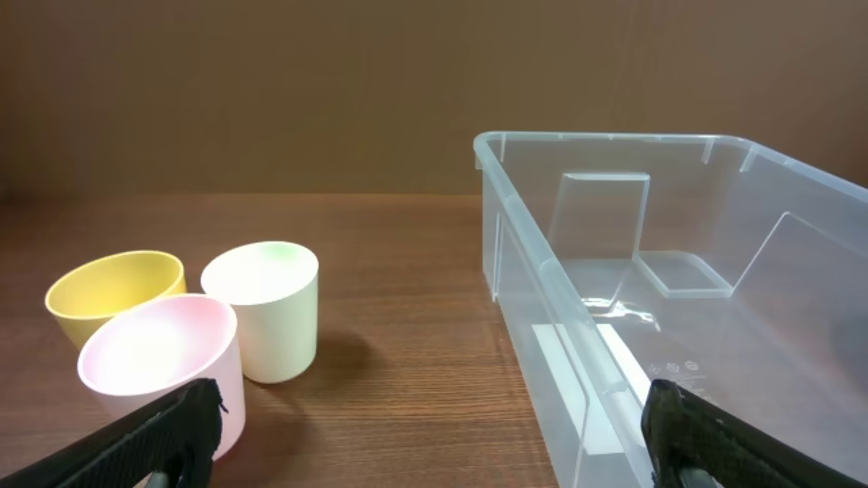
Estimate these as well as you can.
Query: Please find the distance between the yellow cup and the gripper's fingertips.
Result: 314 millimetres
Query: Looking at the image, is the pale pink bowl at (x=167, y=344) situated on the gripper's left or right?
Result: Left
Query: What's the approach distance from the fingertips to the pale pink bowl?
Result: 147 millimetres
